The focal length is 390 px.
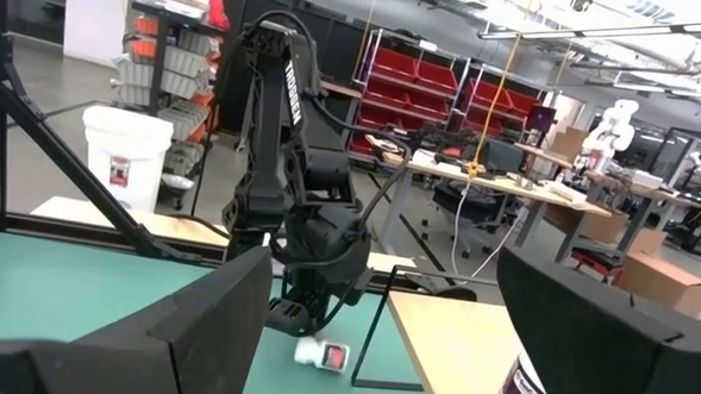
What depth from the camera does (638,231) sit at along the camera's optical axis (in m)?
3.349

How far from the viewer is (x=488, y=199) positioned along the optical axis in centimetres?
330.6

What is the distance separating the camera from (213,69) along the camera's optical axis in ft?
9.464

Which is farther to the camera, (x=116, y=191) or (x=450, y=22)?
(x=450, y=22)

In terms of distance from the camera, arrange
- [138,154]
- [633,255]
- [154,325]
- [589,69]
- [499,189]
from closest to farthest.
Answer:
[154,325] → [138,154] → [499,189] → [633,255] → [589,69]

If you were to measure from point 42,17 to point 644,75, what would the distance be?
714.3cm

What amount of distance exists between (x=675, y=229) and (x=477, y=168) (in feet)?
11.754

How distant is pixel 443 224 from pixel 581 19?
116.66 inches

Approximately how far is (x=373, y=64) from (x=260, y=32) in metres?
3.953

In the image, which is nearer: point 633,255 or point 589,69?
point 633,255

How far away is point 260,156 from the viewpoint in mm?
570

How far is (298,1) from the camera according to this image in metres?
4.213

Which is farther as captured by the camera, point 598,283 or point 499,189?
point 499,189

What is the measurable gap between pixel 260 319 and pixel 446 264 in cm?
307.4

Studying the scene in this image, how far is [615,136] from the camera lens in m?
2.952

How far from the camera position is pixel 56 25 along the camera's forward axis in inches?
175.51

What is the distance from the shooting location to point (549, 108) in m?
4.155

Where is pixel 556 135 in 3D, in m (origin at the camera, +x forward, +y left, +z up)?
(3.810, -2.028, 0.610)

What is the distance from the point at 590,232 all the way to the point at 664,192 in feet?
2.217

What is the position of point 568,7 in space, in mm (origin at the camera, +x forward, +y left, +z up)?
(4362, -2467, 2145)

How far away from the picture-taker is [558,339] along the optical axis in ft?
0.266

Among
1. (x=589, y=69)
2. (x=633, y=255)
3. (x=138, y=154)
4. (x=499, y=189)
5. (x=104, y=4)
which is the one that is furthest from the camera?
(x=589, y=69)

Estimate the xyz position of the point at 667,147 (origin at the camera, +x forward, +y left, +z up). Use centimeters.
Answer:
(373.3, -305.9, 48.4)
